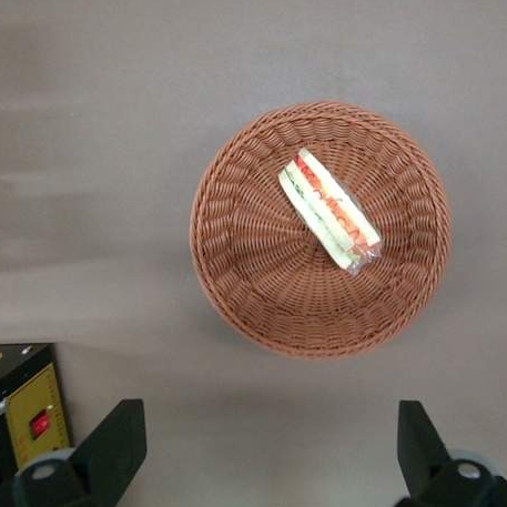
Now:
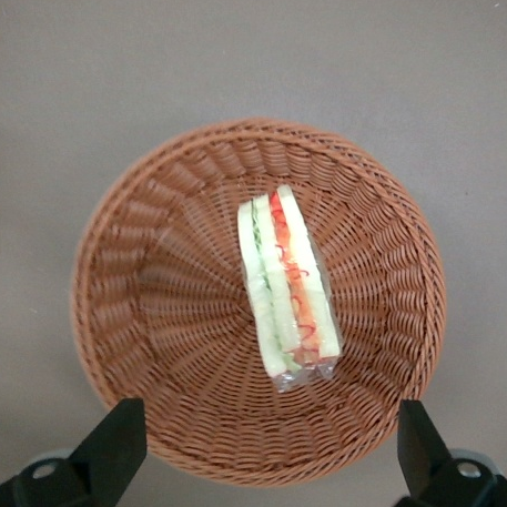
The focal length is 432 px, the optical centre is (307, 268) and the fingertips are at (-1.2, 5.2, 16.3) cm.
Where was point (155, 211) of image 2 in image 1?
[224, 202]
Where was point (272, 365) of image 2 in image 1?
[342, 262]
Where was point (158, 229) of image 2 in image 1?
[230, 214]
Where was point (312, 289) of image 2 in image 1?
[347, 208]
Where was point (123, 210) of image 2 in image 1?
[207, 210]
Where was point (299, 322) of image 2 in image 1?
[348, 231]
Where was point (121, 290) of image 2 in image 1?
[225, 263]
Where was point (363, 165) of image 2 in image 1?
[349, 113]
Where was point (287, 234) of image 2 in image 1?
[318, 180]
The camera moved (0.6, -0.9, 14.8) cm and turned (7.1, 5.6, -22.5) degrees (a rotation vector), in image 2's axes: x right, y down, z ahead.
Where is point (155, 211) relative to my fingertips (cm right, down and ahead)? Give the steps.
In image 1: (224, 202)
Lens distortion: small
With the camera's turn undone = (224, 202) rotated by (-7.1, -5.6, 22.5) degrees = (204, 219)
Parallax in x = 204 - 155 = 49 px
Pixels from centre = 204 - 307 = -103 px
Depth = (focal length × move right - pixels from centre × move ahead) / parallax = (432 × 0.6 - (-103) × 14.8) / 49 = (259.2 - (-1524.4)) / 49 = 1783.6 / 49 = 36.4 cm
Right of the camera = (x - centre x) × depth / focal length = (155 - 307) × 36.4 / 432 = -12.8 cm
Down from the camera = (y - centre y) × depth / focal length = (211 - 268) × 36.4 / 432 = -4.8 cm
From the fingertips = (right, down, depth) - fingertips = (-12.8, -4.8, 36.4) - (-1.2, 5.2, 16.3) = (-11.6, -10.0, 20.1) cm
Between the fingers? no
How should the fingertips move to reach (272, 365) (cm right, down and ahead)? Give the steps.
In image 1: (342, 262)
Lens distortion: small
With the camera's turn undone = (342, 262) rotated by (-7.1, -5.6, 22.5) degrees = (290, 320)
Parallax in y = 320 - 365 = -45 px
Pixels from centre = 320 - 268 = 52 px
Depth = (focal length × move down - pixels from centre × move ahead) / parallax = (432 × (-0.9) - 52 × 14.8) / (-45) = (-388.8 - 769.6) / (-45) = -1158.4 / (-45) = 25.7 cm
Right of the camera = (x - centre x) × depth / focal length = (272 - 307) × 25.7 / 432 = -2.1 cm
Down from the camera = (y - centre y) × depth / focal length = (365 - 268) × 25.7 / 432 = 5.8 cm
From the fingertips = (right, down, depth) - fingertips = (-2.1, 5.8, 25.7) - (-1.2, 5.2, 16.3) = (-0.9, 0.6, 9.4) cm
Between the fingers? no
